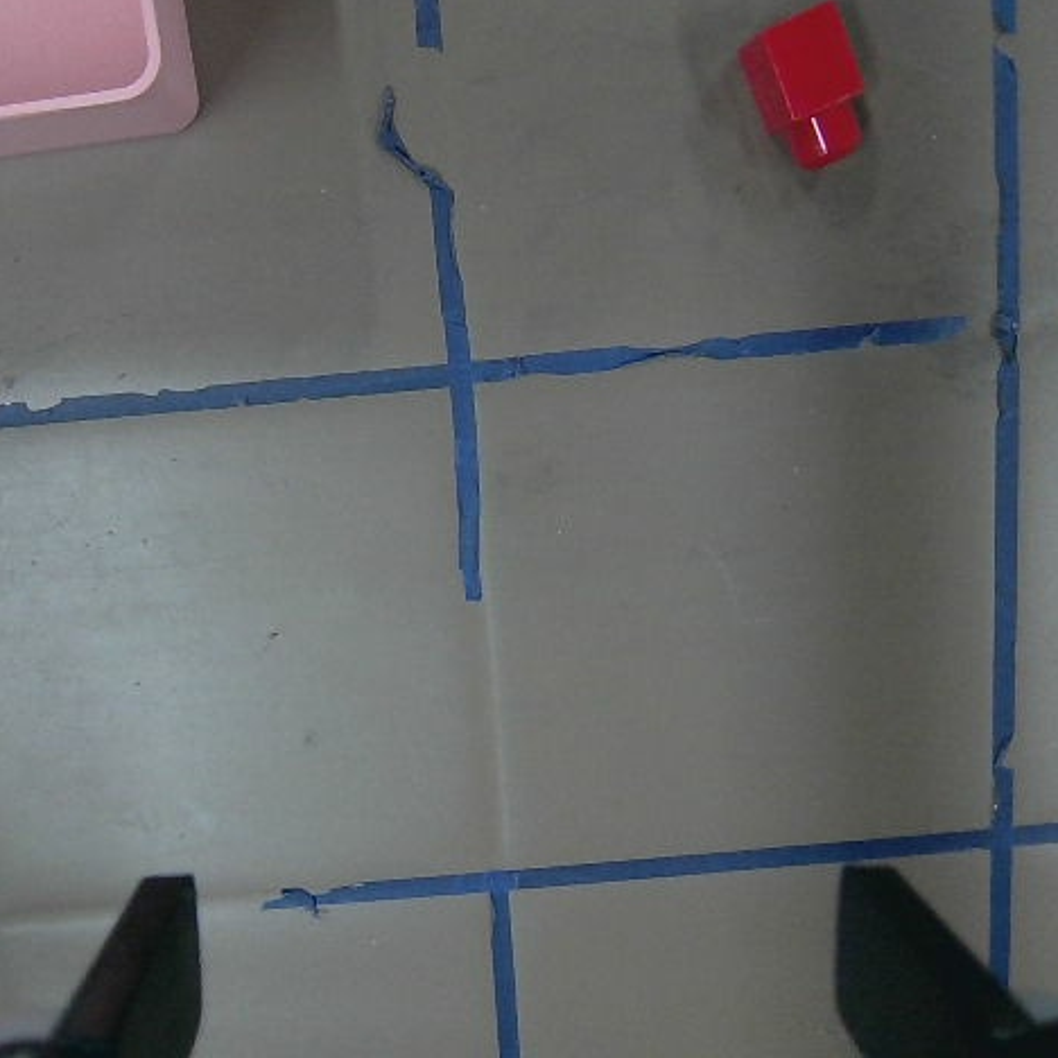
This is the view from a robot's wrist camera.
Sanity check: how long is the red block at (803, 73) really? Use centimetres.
5.7 centimeters

